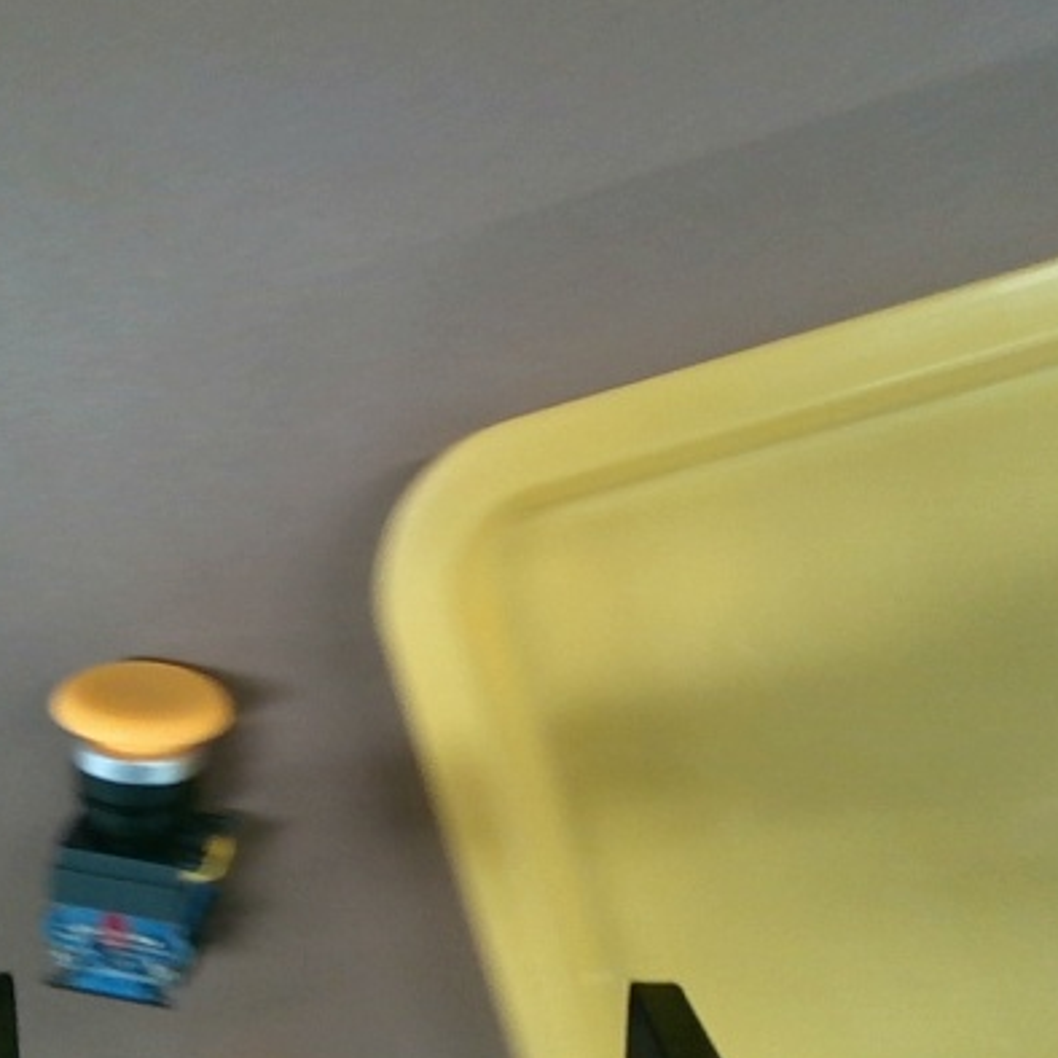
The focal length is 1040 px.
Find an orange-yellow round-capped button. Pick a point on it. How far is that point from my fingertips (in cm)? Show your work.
Where the fingertips would meet: pixel (333, 1005), depth ≈ 16.4 cm
Orange-yellow round-capped button: pixel (146, 710), depth ≈ 24.0 cm
Ahead = object depth − fingertip depth = 24.0 − 16.4 = 7.6 cm
Right of the fingertips ≈ -4.8 cm
Down from the fingertips ≈ -4.1 cm
Total distance = √(ahead² + right² + down²) = √(7.6² + (-4.8)² + (-4.1)²) = 9.9 cm
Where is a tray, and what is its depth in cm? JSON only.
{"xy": [820, 656], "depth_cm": 24.8}
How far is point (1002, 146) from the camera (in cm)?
21.9
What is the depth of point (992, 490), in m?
0.236
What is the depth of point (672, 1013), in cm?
13.4
